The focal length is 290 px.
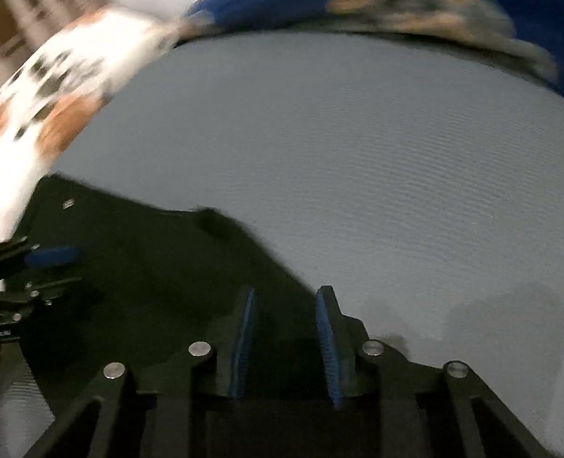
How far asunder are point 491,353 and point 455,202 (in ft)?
0.345

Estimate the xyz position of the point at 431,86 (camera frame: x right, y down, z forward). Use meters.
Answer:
(0.150, -0.142, 0.234)

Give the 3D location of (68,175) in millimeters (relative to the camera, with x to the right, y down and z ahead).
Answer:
(-357, -87, 375)

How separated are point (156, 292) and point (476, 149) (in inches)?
10.66

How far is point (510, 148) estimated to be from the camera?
176 mm

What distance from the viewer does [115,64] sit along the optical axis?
46.0 cm

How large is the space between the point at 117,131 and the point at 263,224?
335 mm

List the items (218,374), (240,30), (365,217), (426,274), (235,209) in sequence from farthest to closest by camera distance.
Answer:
(240,30) > (235,209) > (365,217) > (426,274) > (218,374)

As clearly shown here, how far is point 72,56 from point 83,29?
0.373 ft

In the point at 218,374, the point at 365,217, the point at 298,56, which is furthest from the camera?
the point at 298,56

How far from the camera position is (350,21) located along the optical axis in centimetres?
30.6

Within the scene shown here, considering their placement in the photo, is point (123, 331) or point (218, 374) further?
point (123, 331)

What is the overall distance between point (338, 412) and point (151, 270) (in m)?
0.178

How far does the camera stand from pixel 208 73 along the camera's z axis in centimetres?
37.7

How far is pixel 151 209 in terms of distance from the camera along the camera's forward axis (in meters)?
0.238

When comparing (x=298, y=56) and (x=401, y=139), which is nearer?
(x=401, y=139)

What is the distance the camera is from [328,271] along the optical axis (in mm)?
179

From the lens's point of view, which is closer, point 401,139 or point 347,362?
point 347,362

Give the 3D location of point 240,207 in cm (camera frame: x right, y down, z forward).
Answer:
(-3.3, -1.7, 22.5)

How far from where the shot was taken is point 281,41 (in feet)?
1.198

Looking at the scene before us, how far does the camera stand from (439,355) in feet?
0.435

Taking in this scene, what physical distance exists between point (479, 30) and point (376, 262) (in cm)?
28.8

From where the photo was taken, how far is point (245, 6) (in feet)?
1.181
